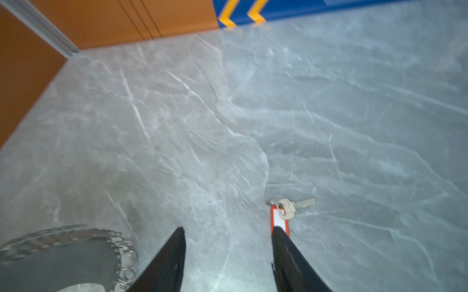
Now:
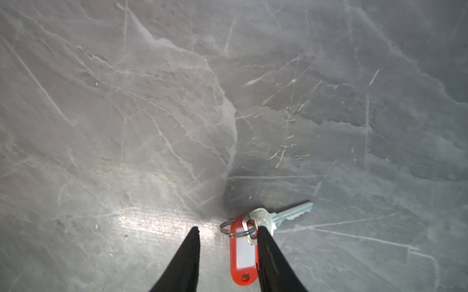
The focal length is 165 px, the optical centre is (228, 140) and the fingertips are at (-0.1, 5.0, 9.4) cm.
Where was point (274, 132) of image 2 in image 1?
[286, 163]
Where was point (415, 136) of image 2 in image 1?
[364, 161]
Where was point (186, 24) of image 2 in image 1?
[246, 127]
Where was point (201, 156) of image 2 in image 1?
[253, 175]
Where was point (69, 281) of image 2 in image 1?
[187, 240]
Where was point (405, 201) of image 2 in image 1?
[374, 198]
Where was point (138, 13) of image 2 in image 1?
[229, 126]
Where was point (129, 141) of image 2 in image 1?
[222, 170]
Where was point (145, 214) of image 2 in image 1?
[226, 203]
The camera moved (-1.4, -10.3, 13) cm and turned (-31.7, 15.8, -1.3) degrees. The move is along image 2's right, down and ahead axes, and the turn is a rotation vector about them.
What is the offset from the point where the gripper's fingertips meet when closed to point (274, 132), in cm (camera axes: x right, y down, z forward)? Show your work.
Match in image 1: (286, 163)
Lens distortion: small
Without the rotation = (286, 163) rotated by (31.7, -15.8, 1.3) degrees = (240, 69)
Parallax in y = 69 - 132 = -63 px
Pixels from centre = 69 - 140 = -71 px
Depth = (focal length * move down - pixels from centre * move ahead) / parallax = (165 * (-10.3) - (-71) * 13) / (-63) = (-1699.5 - (-923)) / (-63) = -776.5 / (-63) = 12.3 cm
Right of the camera = (x - centre x) * depth / focal length = (274 - 228) * 12.3 / 165 = 3.4 cm
Down from the camera = (y - centre y) * depth / focal length = (132 - 140) * 12.3 / 165 = -0.6 cm
Offset = (right, down, depth) - fingertips = (3.4, -0.6, 12.3) - (-0.1, 5.0, 9.4) = (3.5, -5.6, 2.9) cm
Between the fingers? no
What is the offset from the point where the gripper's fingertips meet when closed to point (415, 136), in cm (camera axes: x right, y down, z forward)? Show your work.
Match in image 1: (364, 161)
Lens distortion: small
Without the rotation = (364, 161) rotated by (31.7, -15.8, 1.3) degrees = (307, 71)
Parallax in x = 307 - 415 = -108 px
Pixels from centre = 307 - 228 = 79 px
Depth = (focal length * move right - pixels from centre * move ahead) / parallax = (165 * (-1.4) - 79 * 13) / (-108) = (-231 - 1027) / (-108) = -1258 / (-108) = 11.6 cm
Right of the camera = (x - centre x) * depth / focal length = (415 - 228) * 11.6 / 165 = 13.1 cm
Down from the camera = (y - centre y) * depth / focal length = (136 - 140) * 11.6 / 165 = -0.3 cm
Offset = (right, down, depth) - fingertips = (13.1, -0.3, 11.6) - (-0.1, 5.0, 9.4) = (13.2, -5.3, 2.2) cm
Between the fingers? no
